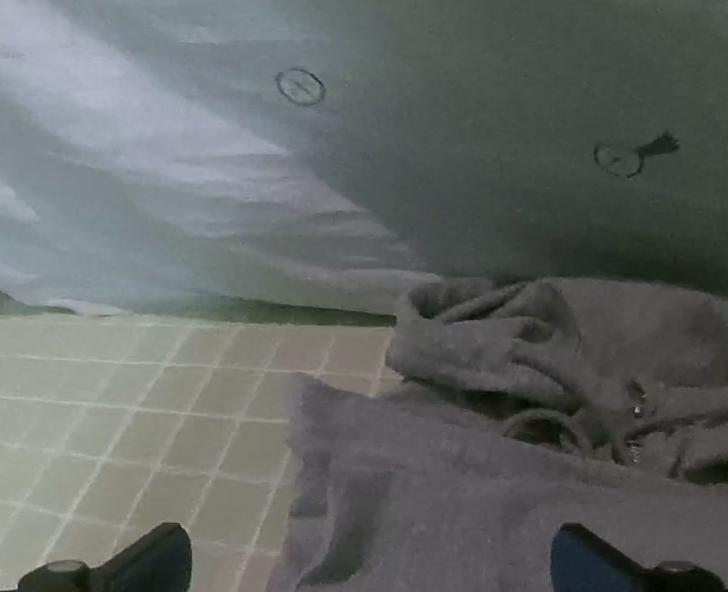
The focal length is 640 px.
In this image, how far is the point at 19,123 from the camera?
15.77 inches

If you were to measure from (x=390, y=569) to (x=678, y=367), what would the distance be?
0.194 m

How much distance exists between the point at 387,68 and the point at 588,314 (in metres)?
0.177

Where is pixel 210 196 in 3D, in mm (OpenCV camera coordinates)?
(-101, -66, 407)

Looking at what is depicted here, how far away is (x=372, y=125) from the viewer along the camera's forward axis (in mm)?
357

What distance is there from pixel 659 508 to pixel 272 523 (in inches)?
7.48

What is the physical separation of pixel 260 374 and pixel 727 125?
1.027 feet

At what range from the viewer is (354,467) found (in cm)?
28.8

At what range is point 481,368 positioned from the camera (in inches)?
12.71

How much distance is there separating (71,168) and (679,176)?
39.4 cm

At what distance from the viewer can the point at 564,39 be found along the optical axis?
0.926 feet

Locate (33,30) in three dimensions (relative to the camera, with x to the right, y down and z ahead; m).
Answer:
(-0.221, -0.182, 0.359)

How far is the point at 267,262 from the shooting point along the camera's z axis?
0.429 m

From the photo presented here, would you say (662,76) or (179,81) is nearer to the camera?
(662,76)

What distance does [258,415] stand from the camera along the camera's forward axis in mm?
370

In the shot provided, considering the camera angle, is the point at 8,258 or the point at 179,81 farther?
the point at 8,258

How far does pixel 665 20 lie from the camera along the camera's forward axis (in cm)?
25.6

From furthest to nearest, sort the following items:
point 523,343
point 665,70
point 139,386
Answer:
1. point 139,386
2. point 523,343
3. point 665,70

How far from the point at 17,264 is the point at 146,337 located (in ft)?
0.491

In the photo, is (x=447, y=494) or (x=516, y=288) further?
(x=516, y=288)

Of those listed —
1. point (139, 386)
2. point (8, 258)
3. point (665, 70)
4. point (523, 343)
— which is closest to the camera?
point (665, 70)

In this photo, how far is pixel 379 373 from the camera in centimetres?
39.0

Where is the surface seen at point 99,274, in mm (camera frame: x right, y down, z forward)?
(-207, -20, 468)
